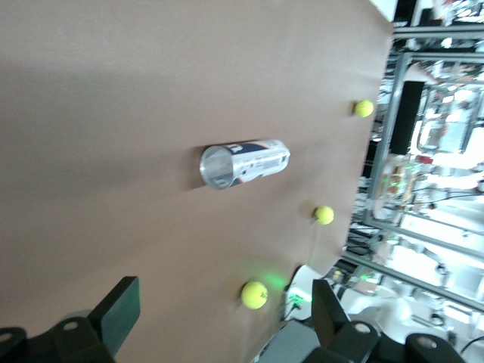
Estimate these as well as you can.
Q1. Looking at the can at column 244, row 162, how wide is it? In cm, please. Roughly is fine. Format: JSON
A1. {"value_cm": 7}

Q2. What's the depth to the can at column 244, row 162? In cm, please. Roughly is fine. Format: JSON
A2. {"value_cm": 51}

